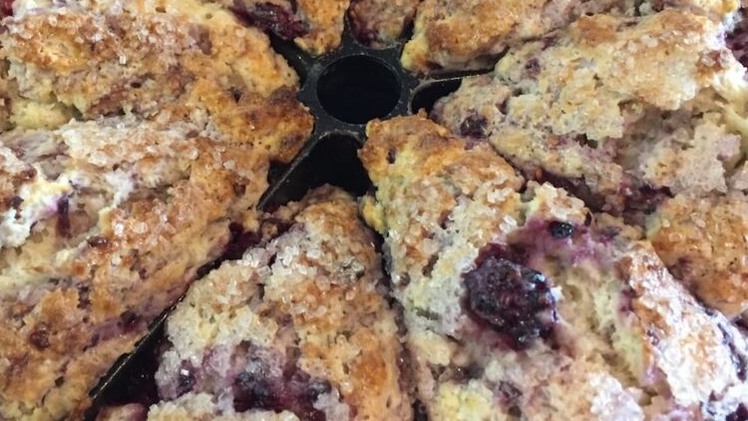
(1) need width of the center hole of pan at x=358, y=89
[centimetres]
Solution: 2.3cm
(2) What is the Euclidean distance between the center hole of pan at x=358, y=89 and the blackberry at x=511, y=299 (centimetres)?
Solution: 9.7cm
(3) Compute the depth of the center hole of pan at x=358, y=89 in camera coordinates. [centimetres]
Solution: 36.7cm
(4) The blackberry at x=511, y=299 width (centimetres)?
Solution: 1.6cm
